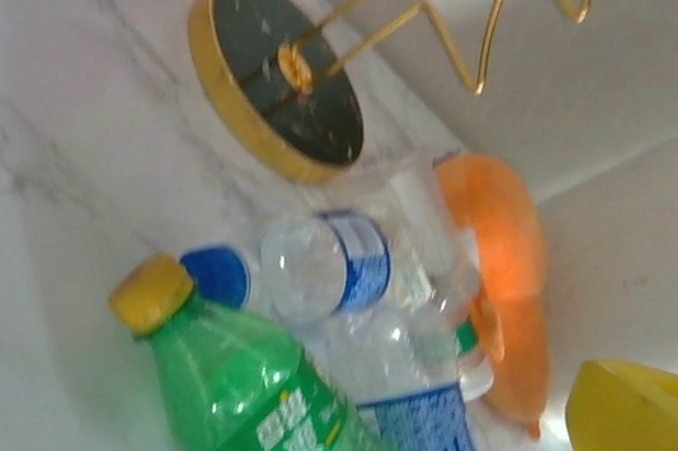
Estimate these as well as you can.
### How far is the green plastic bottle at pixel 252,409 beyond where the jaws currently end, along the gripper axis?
78 millimetres

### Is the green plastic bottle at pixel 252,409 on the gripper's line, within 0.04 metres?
no

